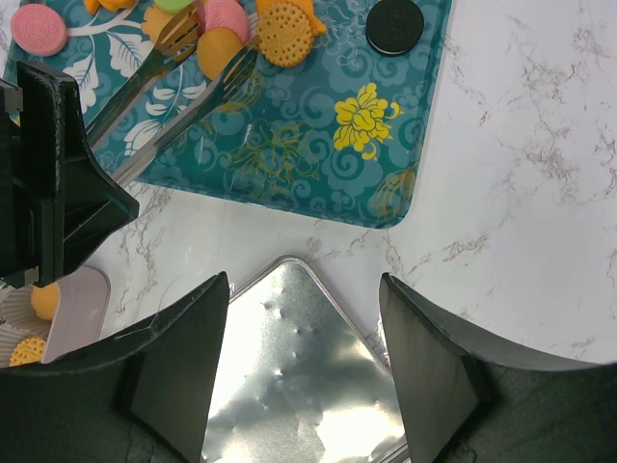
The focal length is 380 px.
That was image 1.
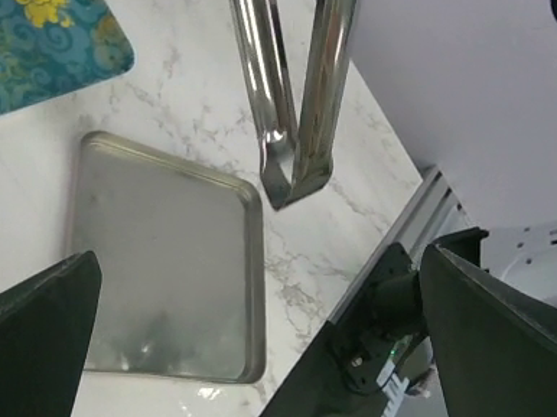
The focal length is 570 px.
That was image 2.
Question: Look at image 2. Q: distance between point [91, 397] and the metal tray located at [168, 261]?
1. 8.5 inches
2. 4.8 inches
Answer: 2. 4.8 inches

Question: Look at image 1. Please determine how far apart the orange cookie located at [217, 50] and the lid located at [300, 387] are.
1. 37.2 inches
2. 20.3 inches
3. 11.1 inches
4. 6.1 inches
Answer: 3. 11.1 inches

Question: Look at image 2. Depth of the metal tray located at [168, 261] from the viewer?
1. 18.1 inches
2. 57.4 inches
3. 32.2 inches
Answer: 1. 18.1 inches

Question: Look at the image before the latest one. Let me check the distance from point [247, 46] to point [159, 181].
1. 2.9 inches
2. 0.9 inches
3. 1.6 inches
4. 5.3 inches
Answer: 4. 5.3 inches

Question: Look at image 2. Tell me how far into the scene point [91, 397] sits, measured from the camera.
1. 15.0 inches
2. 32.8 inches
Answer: 1. 15.0 inches

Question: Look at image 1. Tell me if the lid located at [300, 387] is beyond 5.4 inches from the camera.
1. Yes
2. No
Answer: 1. Yes

